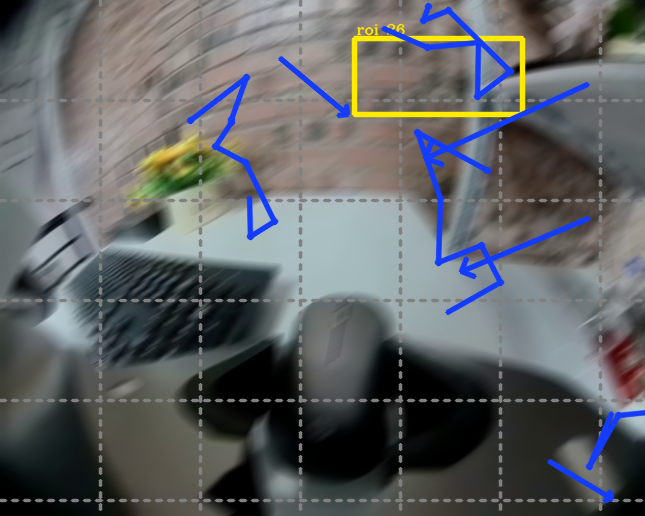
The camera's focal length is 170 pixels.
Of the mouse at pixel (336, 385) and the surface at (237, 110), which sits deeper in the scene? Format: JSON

{"result": "surface at (237, 110)"}

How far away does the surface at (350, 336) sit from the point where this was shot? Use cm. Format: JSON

{"result_cm": 9.1}

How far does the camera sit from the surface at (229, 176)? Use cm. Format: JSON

{"result_cm": 43.9}

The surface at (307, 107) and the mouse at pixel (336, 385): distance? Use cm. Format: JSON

{"result_cm": 45.5}

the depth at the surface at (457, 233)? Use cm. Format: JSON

{"result_cm": 34.0}

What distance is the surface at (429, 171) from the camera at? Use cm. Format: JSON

{"result_cm": 33.2}

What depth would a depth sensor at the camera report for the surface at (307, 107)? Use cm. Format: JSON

{"result_cm": 30.9}

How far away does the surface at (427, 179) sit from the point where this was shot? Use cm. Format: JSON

{"result_cm": 34.4}

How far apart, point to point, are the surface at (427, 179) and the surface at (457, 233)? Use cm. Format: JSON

{"result_cm": 14.4}

